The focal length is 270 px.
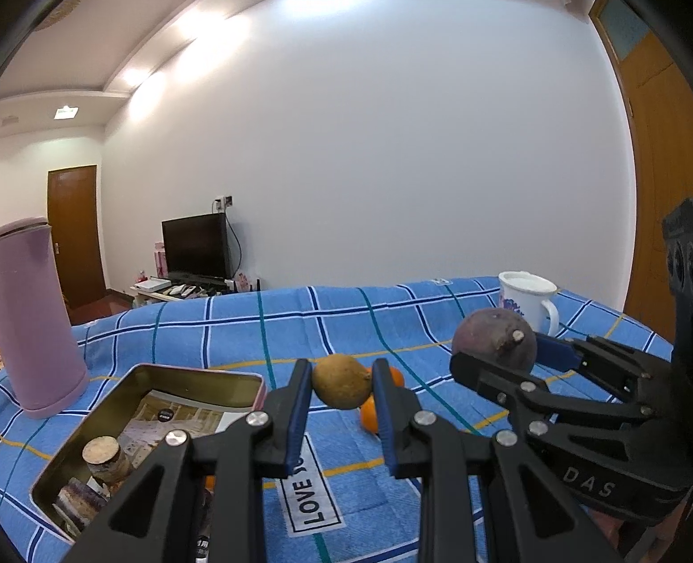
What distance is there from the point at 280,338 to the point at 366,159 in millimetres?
1208

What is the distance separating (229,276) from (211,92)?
1487mm

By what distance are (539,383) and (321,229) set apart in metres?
1.45

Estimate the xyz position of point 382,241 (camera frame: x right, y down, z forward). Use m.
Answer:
(0.184, -0.205, 1.370)

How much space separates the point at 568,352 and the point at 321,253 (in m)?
1.44

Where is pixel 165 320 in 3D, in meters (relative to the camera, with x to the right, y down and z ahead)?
(-0.253, 0.051, 0.316)

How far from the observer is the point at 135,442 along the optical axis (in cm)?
15.6

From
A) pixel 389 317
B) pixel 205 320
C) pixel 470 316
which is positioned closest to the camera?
pixel 470 316

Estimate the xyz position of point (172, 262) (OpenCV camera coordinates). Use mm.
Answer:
(-1382, -173, 1850)

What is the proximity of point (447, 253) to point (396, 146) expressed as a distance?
1.937ft

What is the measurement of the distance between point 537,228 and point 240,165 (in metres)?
1.76

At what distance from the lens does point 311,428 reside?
0.692 feet

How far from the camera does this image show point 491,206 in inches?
44.32

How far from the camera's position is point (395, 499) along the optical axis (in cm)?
13.9

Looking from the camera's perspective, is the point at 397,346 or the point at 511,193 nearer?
the point at 397,346

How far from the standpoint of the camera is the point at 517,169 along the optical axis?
1028 mm

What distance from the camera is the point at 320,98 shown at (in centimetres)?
129.5

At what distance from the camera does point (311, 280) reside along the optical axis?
157.3 centimetres

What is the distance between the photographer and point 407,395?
0.09 m

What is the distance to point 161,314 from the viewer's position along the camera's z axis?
12.75 inches

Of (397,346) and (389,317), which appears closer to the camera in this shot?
(397,346)

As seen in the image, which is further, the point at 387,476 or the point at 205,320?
the point at 205,320

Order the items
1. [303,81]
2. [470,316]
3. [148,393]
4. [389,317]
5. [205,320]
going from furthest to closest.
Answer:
1. [303,81]
2. [389,317]
3. [205,320]
4. [148,393]
5. [470,316]
